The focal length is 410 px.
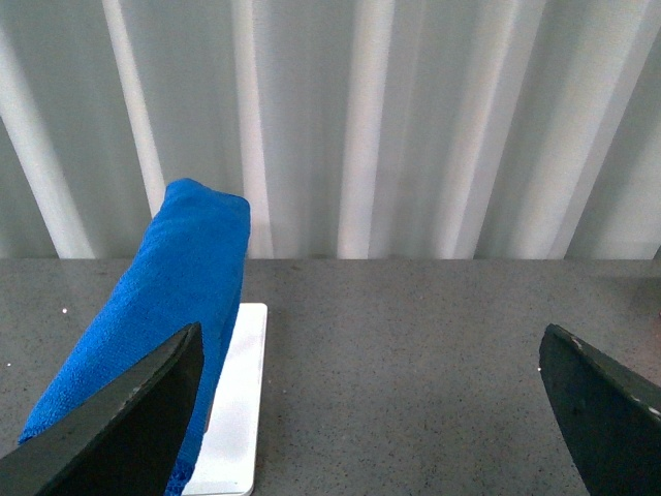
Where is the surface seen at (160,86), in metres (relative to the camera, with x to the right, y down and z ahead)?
(-0.212, -0.210, 0.512)

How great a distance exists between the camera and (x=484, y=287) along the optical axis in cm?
61.4

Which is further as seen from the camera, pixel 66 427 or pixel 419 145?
pixel 419 145

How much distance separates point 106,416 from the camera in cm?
6.8

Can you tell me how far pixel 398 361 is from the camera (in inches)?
18.86

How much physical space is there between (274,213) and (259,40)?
9.19 inches

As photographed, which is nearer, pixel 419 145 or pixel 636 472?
pixel 636 472

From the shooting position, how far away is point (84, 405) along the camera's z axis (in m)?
0.071

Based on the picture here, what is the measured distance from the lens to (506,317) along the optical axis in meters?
0.554

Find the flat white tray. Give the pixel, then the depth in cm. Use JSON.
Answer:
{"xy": [235, 404], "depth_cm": 41.6}

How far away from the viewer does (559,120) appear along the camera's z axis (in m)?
0.570

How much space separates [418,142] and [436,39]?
135 mm

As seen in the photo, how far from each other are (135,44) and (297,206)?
0.292 metres

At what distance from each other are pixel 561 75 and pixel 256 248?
0.500 meters

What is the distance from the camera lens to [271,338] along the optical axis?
506 millimetres

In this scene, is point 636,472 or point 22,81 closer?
point 636,472

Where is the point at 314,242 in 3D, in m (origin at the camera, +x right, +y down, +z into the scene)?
(-0.026, -0.020, 0.686)

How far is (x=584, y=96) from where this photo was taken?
538 mm
